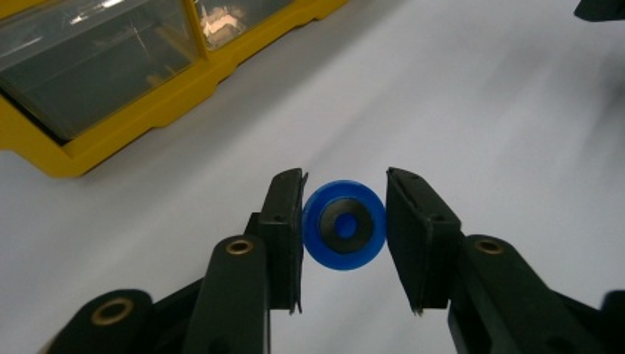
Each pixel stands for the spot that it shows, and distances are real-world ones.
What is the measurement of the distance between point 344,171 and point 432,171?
0.223ft

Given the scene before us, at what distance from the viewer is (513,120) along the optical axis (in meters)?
0.273

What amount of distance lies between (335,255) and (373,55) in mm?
255

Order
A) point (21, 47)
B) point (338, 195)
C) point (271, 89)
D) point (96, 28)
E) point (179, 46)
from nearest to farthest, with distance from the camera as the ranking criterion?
1. point (338, 195)
2. point (21, 47)
3. point (96, 28)
4. point (179, 46)
5. point (271, 89)

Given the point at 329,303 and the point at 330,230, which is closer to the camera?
the point at 330,230

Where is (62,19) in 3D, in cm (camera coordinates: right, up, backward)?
(-12.5, 7.9, -16.0)

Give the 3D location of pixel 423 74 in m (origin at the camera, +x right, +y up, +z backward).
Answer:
(0.104, 0.094, -0.294)

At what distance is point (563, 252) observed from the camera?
0.712 ft

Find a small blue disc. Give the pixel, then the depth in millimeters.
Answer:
(344,250), 94 millimeters

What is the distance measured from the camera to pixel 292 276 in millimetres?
76

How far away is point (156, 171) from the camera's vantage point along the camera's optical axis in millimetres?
227

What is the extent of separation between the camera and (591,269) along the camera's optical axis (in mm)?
212

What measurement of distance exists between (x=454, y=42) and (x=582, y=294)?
0.243 meters

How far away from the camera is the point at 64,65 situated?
18.2 cm

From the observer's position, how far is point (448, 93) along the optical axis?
0.931ft

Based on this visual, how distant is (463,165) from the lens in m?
0.247

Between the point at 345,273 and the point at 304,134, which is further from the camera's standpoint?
the point at 304,134

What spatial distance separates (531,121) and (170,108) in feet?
0.978
